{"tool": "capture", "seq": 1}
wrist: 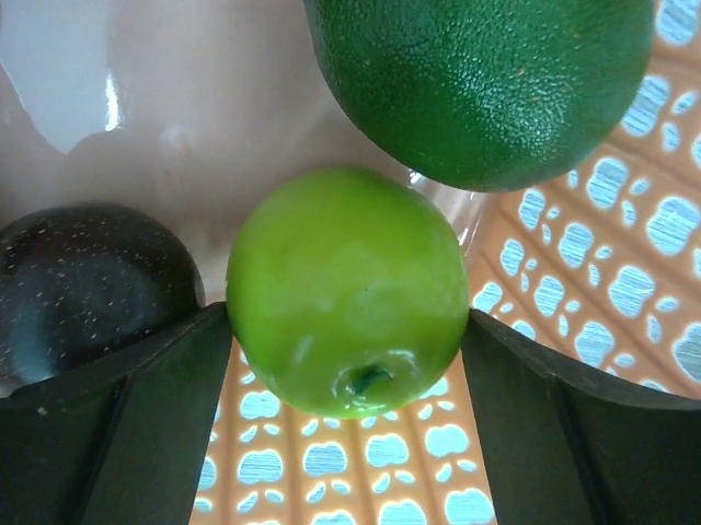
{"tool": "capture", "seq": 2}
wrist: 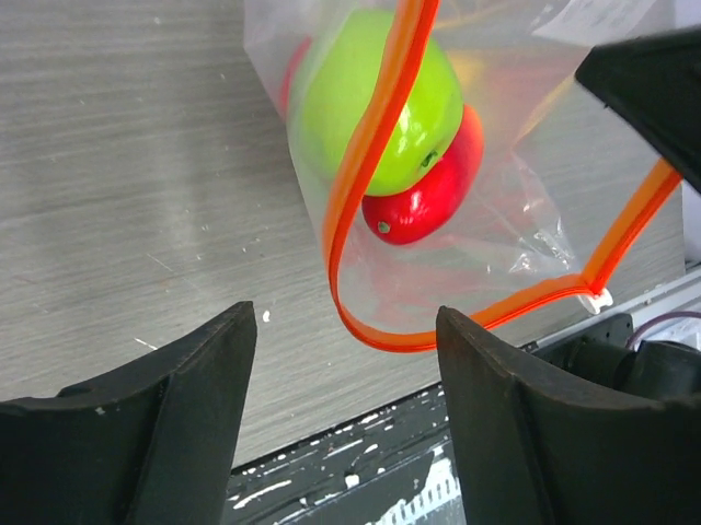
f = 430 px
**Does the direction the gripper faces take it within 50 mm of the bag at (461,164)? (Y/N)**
N

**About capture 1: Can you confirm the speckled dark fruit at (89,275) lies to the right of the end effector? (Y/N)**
N

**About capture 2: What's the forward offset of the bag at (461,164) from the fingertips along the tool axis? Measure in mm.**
118 mm

